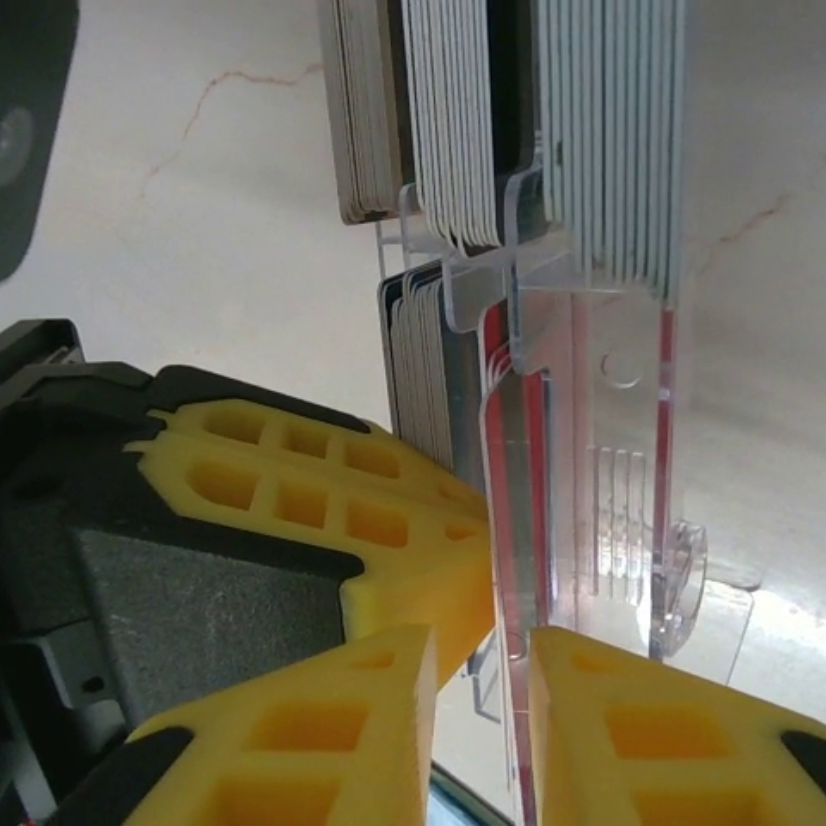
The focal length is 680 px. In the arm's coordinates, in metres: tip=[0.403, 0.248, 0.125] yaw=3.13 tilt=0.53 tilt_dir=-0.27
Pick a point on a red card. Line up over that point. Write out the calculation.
Red card: at (508, 518)
Where the gripper would land: (556, 569)
Gap right in the image ≈ -0.005 m
Gap up in the image ≈ 0.012 m
Image right, in the arm's axes = (cos(yaw), sin(yaw)) = (cos(3.13), sin(3.13)) = (-1.000, 0.012)
Image up, in the arm's axes = (-sin(yaw), cos(yaw)) = (-0.012, -1.000)
Move = gap right · image right + gap up · image up = -0.005 · (-1.000, 0.012) + 0.012 · (-0.012, -1.000) = (0.005, -0.012) m
Target = tip + move = (0.403, 0.248) + (0.005, -0.012) = (0.408, 0.236) m
Length of the move = √(0.005² + (-0.012)²) = 0.013 m
Already lined up (within 0.02 m)? 0.013 < 0.02, so yes
